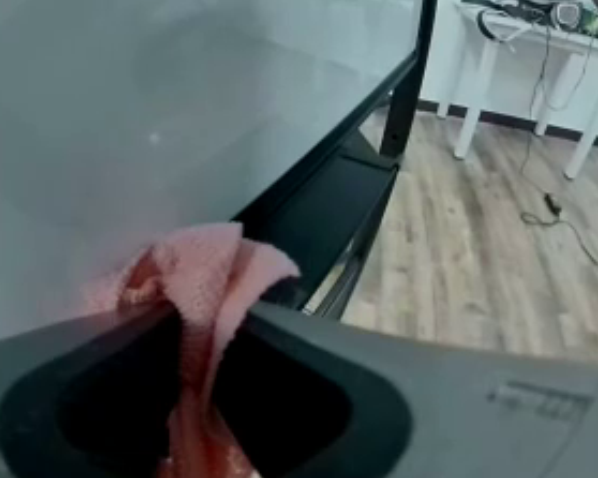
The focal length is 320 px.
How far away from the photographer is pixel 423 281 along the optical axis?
1.24 m

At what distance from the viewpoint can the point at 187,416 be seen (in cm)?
11.0

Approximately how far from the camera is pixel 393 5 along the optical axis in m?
0.25

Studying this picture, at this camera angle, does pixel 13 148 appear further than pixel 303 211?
No

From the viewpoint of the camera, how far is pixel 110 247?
0.310 ft

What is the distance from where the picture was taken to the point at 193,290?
0.322ft

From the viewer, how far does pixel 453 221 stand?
1478 millimetres

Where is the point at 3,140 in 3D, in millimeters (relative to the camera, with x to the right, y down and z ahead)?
(-60, -17, 46)

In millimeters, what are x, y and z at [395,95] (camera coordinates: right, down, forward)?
(153, -202, 467)

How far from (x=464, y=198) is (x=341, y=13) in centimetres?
163.0

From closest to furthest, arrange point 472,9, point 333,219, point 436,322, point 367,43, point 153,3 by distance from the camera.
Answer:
point 153,3, point 333,219, point 367,43, point 436,322, point 472,9

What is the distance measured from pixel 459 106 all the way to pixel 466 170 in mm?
653

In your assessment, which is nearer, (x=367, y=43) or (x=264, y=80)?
(x=264, y=80)

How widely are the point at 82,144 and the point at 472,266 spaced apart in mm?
1465

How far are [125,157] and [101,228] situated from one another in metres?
0.02

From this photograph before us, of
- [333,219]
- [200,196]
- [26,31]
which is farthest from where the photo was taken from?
[333,219]

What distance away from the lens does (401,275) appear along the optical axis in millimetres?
1245

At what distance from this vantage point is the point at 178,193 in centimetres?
10.9

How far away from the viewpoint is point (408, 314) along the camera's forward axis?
1.14 meters

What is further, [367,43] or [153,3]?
[367,43]

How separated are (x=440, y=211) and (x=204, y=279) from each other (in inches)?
61.77

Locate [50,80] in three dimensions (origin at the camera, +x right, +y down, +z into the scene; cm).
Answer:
(-5.1, -3.2, 4.8)
